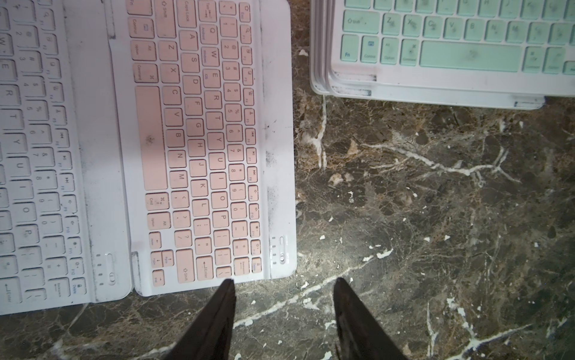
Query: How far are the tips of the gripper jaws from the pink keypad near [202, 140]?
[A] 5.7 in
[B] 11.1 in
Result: A
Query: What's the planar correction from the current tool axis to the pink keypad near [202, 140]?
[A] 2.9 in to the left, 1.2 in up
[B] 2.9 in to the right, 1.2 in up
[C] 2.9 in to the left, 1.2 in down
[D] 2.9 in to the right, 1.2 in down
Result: A
